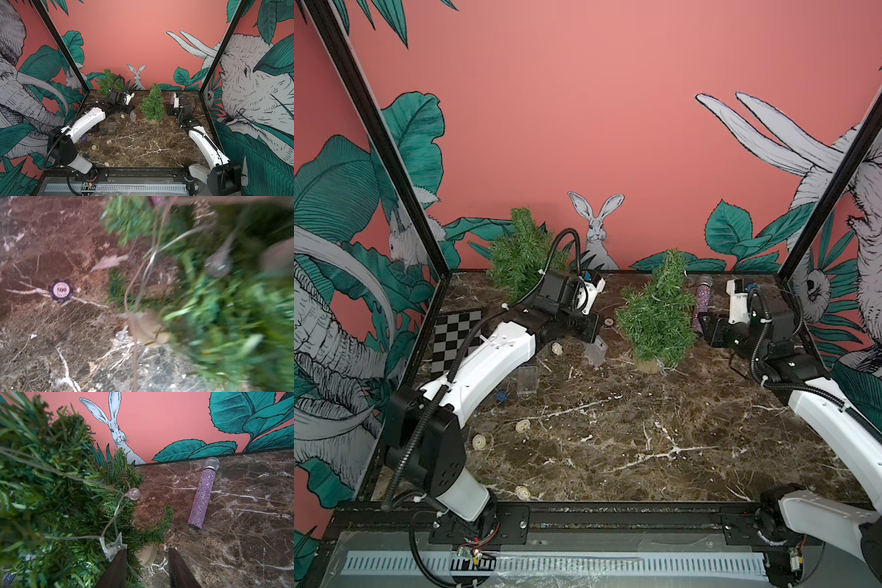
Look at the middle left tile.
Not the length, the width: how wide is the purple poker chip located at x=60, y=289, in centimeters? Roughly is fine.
About 4 cm.
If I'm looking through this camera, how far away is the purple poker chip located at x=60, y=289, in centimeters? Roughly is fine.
Around 31 cm.
